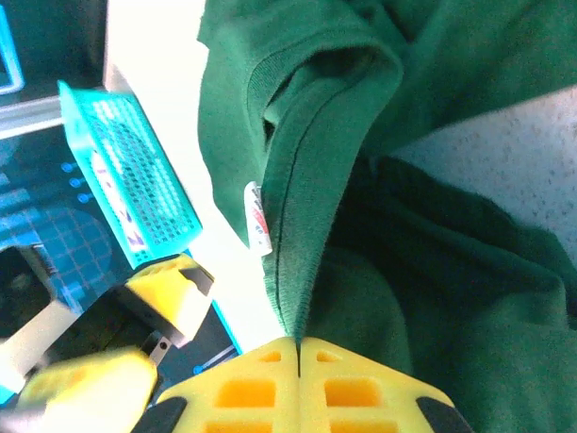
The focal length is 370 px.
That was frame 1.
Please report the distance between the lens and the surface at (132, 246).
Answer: 70.9 centimetres
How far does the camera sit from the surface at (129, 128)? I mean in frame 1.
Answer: 62.7 centimetres
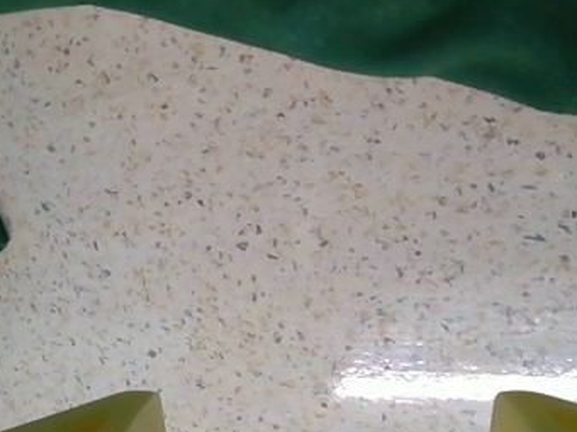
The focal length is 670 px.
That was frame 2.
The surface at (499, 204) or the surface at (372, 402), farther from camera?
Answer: the surface at (372, 402)
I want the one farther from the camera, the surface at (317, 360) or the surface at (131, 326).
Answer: the surface at (131, 326)
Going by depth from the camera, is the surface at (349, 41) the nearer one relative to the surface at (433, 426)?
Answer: yes
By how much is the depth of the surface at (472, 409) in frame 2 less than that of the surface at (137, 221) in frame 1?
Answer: 38.1 centimetres
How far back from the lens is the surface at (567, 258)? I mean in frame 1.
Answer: 20.3 centimetres
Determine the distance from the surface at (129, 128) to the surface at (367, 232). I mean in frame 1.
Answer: 52.1 centimetres
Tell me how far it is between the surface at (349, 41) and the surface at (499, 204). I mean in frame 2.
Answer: 6.0 centimetres
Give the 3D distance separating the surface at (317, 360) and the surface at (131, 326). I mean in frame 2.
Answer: 8.5 centimetres
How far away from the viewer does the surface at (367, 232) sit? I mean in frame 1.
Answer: 24.9 centimetres
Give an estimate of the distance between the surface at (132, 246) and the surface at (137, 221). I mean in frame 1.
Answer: 15.0 centimetres
